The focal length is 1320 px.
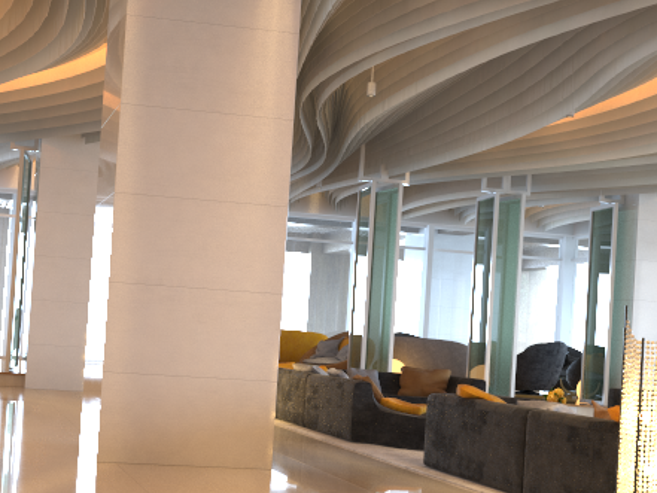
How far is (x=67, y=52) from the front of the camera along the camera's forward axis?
42.2 ft

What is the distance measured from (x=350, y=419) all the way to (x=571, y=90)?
13.5 feet

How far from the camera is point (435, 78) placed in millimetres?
13053

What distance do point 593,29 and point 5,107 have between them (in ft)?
29.2

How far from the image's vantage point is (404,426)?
38.9ft

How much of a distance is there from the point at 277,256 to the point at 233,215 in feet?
1.44

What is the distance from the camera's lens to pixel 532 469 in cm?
837

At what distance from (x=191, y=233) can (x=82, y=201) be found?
9.65m

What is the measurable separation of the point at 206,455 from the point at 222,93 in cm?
256

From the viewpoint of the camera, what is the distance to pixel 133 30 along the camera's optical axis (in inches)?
363

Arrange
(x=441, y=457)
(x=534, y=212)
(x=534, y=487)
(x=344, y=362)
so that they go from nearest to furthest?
(x=534, y=487) → (x=441, y=457) → (x=344, y=362) → (x=534, y=212)

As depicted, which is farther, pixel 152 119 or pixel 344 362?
pixel 344 362

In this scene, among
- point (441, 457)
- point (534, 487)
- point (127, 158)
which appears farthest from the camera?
point (441, 457)

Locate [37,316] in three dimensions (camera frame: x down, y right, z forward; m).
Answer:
(0.98, -4.08, 18.31)

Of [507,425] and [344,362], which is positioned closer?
[507,425]

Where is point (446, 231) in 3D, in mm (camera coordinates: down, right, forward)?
(-307, 2468, 28266)

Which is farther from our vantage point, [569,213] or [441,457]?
[569,213]

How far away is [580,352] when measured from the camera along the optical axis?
91.1ft

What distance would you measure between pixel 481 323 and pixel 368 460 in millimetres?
10487

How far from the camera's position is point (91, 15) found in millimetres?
11622

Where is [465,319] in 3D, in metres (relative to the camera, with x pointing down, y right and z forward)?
(1.56, 2.88, 28.28)

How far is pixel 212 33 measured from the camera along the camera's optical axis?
938 centimetres

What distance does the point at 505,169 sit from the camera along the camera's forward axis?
19.0 metres
